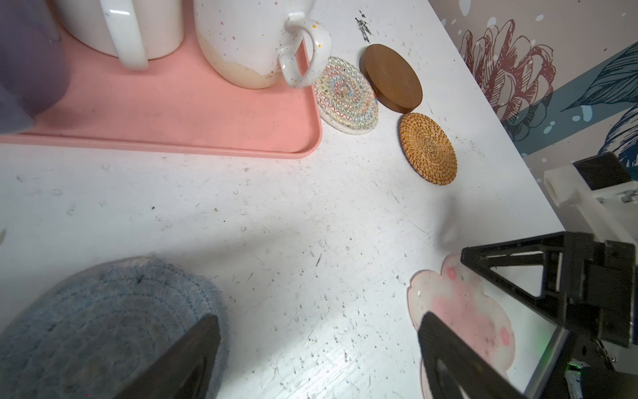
How far back from the lens is the grey-blue crochet coaster at pixel (103, 328), in centimeters?
12.1 cm.

The surface at (527, 202) or the surface at (291, 151): which one is nearer the camera?
The surface at (291, 151).

What's the camera's distance to the surface at (172, 235), in centimeters?
15.4 cm.

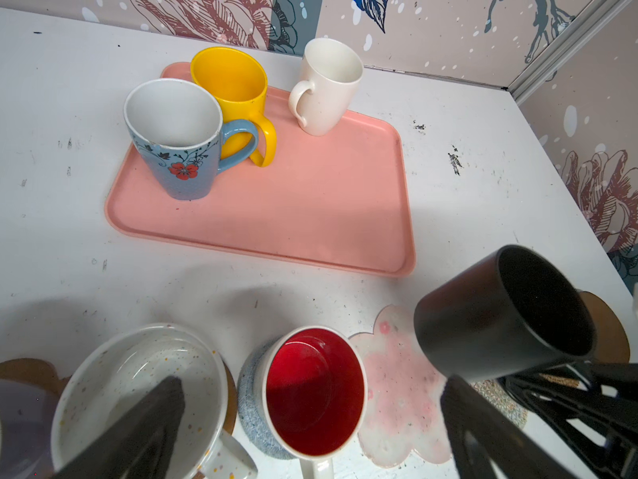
How far back from the lens is the surface at (510, 258), in centimeters?
22.5 cm.

The pale lavender mug at pixel (25, 410) or the surface at (595, 71): which one is nearer the camera?
The pale lavender mug at pixel (25, 410).

What's the camera's distance to the surface at (448, 335), in centimeters?
22.4 cm.

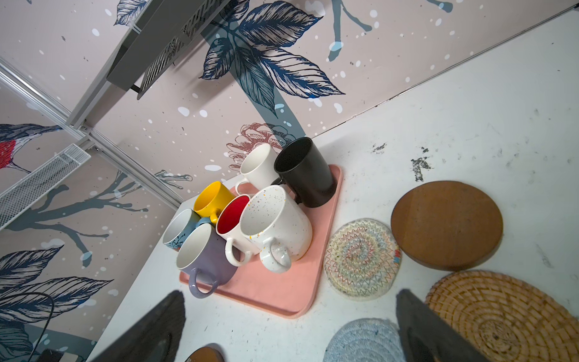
How far back from the lens is the grey-blue crochet coaster at pixel (361, 346), in centimeters?
22.9 cm.

The pink tray at pixel (284, 287) or the golden rattan coaster at pixel (509, 319): which one is nearer the camera?
The golden rattan coaster.

What's the camera's distance to the surface at (487, 246), in centimeters?
21.2 cm.

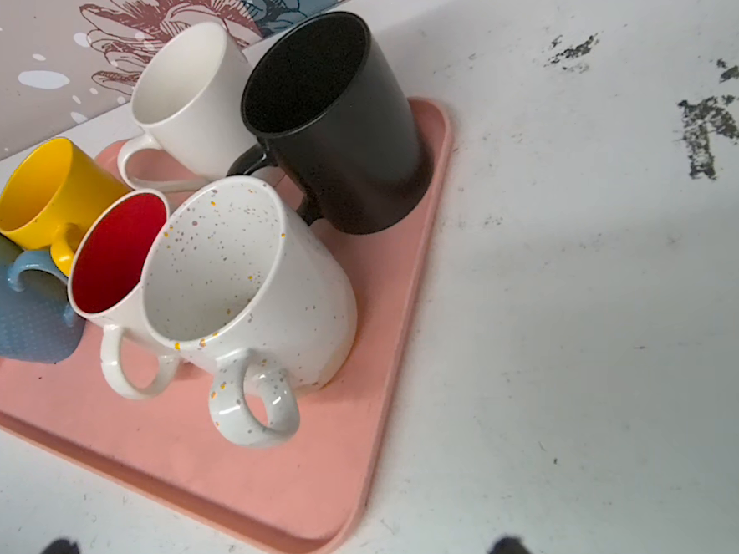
How far back from the lens is the desk at pixel (710, 134), in centimeters?
29.8 cm.

The surface at (81, 380) or the surface at (118, 505): which one is nearer the camera?
The surface at (118, 505).

What's the camera's distance to the blue mug at pixel (5, 316), in centimeters?
36.6 cm.

